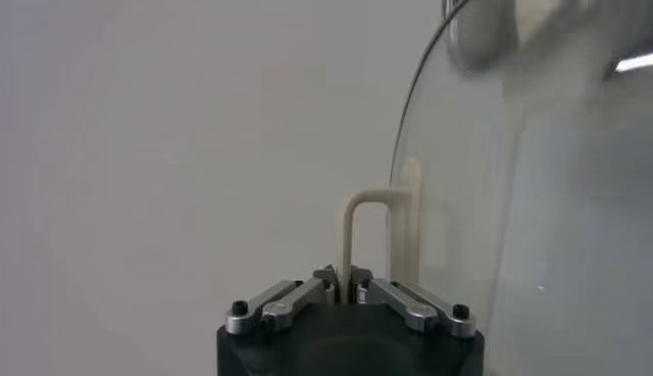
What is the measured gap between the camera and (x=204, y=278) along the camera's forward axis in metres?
0.581

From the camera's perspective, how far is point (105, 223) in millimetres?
566

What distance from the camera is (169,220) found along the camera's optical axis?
570 mm

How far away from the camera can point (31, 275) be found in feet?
1.867

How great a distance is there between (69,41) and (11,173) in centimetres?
23.7

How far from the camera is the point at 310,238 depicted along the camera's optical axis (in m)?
0.580

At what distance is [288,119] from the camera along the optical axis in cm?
56.2

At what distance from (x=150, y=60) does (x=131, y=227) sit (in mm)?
278

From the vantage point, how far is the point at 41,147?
550 millimetres

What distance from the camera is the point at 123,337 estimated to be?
585 mm

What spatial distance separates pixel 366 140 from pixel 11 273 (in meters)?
0.643

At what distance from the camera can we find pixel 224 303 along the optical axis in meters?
0.586

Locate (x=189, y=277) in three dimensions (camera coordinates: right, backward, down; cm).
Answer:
(-23.7, -58.0, 14.4)

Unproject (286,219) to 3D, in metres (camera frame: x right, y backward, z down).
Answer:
(-0.069, -0.576, 0.043)

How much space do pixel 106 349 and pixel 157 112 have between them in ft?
1.386

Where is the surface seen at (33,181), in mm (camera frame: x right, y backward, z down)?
(-488, -555, -20)

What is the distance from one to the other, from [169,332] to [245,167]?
321 mm

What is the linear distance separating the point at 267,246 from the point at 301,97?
0.258 metres
